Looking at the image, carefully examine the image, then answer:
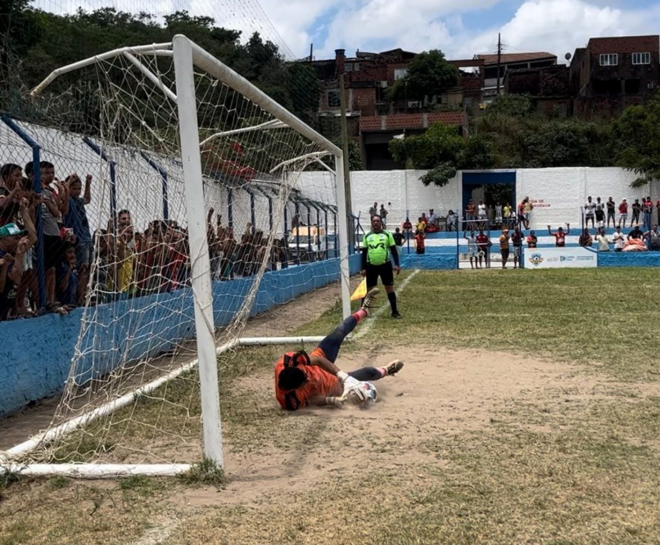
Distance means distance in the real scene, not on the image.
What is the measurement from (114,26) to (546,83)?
56350mm

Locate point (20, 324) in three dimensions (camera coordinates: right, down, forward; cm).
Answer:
(-305, 51, 711)

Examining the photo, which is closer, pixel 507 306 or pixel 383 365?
pixel 383 365

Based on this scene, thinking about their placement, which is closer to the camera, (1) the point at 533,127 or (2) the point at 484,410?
(2) the point at 484,410

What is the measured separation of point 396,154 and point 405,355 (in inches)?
1473

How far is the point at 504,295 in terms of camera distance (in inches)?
625

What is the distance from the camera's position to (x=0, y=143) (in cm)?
740

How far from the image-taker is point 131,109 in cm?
734

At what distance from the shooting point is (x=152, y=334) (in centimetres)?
915

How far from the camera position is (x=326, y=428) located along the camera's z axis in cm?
582

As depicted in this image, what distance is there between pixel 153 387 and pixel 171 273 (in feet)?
5.54

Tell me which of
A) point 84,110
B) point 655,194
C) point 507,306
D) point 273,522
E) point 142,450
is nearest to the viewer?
point 273,522

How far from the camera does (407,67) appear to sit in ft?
216

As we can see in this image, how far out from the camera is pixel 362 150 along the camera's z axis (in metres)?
54.3

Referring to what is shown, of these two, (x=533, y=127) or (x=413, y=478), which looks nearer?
(x=413, y=478)

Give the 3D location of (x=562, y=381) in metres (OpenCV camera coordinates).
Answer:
(2.31, 1.08, 7.14)

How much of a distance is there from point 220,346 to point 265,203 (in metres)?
4.26

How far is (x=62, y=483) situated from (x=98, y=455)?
1.86ft

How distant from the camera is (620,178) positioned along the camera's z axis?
39.8 m

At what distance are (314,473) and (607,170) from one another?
39.1 metres

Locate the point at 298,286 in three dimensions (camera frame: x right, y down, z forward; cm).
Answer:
(-79, 35, 1830)

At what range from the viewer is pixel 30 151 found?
27.5 feet

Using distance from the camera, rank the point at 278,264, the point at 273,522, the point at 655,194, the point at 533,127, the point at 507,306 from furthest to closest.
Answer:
1. the point at 533,127
2. the point at 655,194
3. the point at 278,264
4. the point at 507,306
5. the point at 273,522
